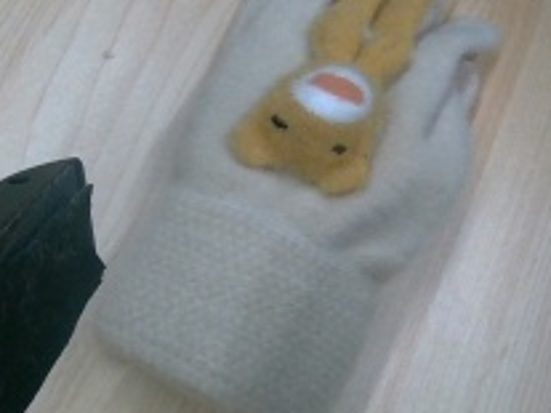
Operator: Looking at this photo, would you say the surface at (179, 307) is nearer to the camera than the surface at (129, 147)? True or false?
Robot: true
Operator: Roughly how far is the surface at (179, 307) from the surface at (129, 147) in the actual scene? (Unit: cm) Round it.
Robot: 8 cm
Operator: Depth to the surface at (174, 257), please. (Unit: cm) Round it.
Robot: 16 cm
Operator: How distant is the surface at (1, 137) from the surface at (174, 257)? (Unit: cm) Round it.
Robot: 9 cm
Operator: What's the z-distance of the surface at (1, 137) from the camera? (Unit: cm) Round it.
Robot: 21 cm
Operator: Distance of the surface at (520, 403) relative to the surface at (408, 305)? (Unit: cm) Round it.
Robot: 5 cm
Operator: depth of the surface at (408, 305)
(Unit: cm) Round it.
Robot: 20 cm
